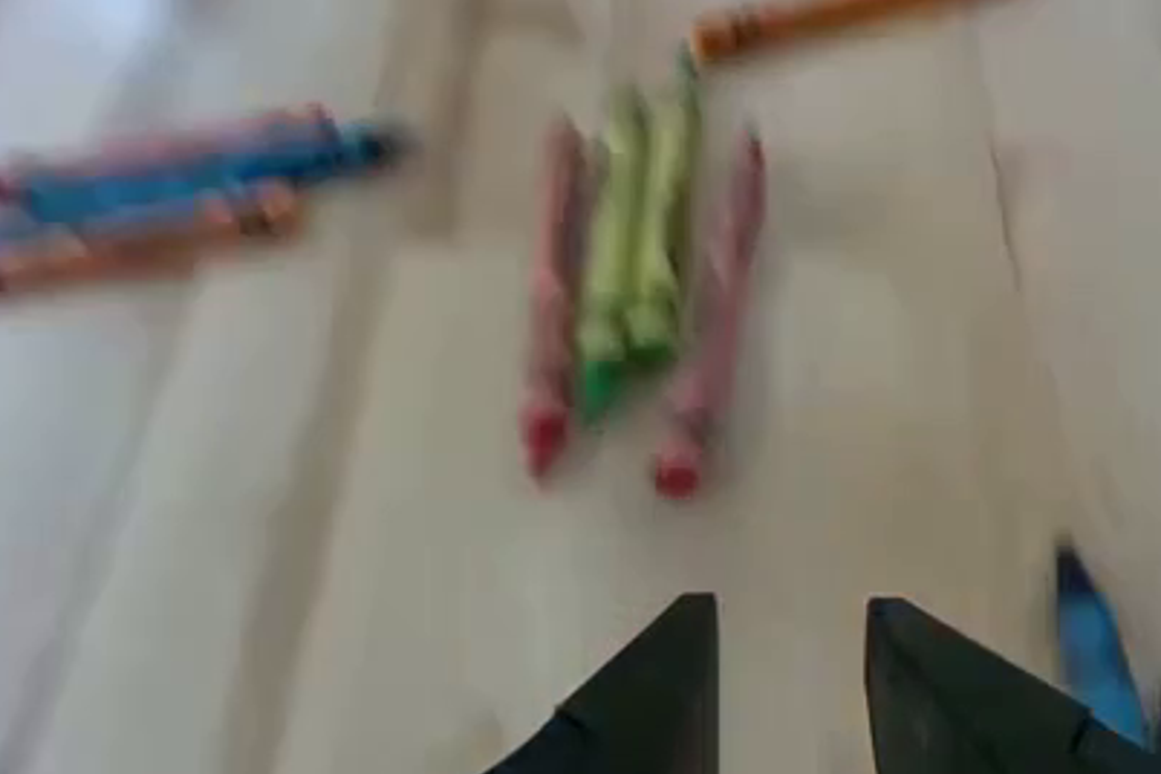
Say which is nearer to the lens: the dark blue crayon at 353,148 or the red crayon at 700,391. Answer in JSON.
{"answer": "red crayon"}
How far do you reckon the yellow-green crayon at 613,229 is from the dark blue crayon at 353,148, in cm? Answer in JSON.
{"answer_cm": 7.2}
